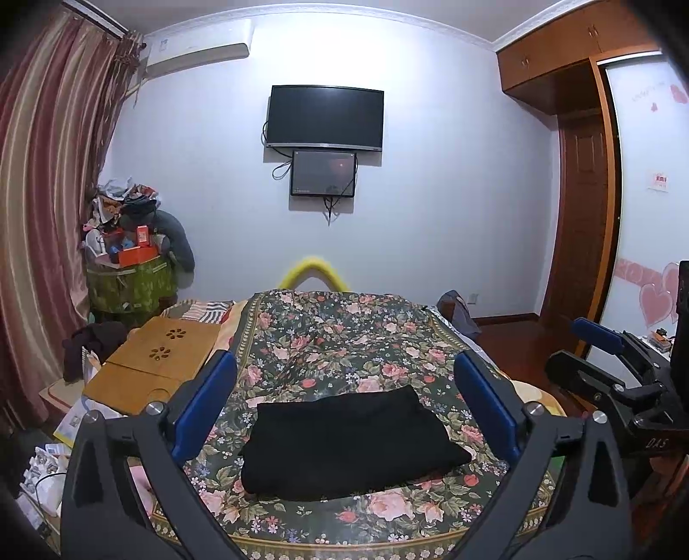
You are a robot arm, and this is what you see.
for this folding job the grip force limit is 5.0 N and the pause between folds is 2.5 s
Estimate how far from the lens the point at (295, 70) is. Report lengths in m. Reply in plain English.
About 1.37 metres from the camera.
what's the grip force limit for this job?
5.0 N
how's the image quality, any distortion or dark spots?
it's fairly clear and evenly lit, but there's wide-angle distortion and the corners are dark.
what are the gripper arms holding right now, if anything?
nothing, they look empty
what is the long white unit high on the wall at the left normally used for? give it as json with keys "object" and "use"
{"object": "air conditioner", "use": "cooling or heating the room"}
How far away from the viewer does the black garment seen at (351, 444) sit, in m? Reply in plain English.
The depth is 0.33 metres.
